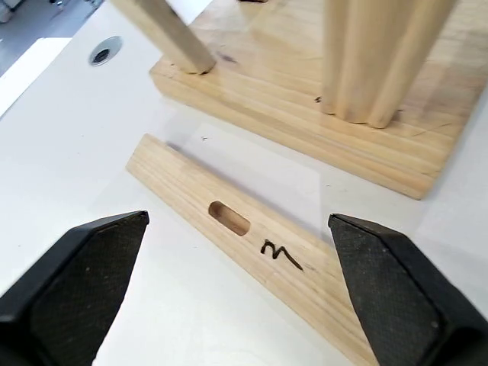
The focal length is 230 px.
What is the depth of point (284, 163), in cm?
16.5
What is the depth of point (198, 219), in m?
0.145
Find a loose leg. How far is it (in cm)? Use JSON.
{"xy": [260, 235], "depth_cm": 12.6}
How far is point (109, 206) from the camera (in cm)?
20.6
